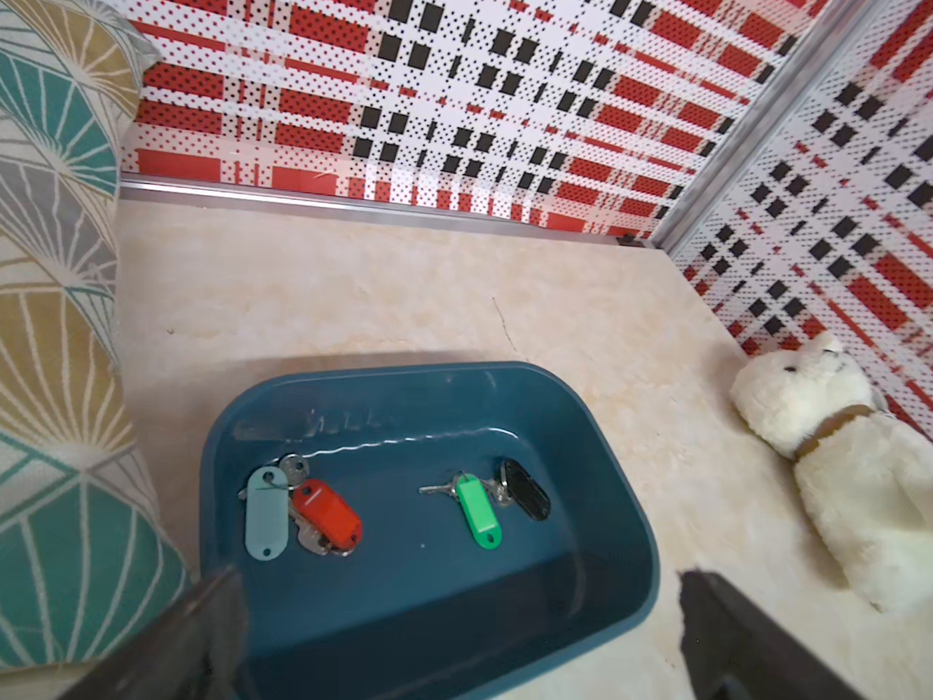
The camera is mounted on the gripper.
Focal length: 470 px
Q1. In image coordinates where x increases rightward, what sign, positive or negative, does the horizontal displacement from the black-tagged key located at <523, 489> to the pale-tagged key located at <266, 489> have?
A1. negative

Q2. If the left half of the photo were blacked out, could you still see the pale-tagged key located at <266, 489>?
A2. no

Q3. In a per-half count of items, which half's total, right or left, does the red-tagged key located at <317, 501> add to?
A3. left

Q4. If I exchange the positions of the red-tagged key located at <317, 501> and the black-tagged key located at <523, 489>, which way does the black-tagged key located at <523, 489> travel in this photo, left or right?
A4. left

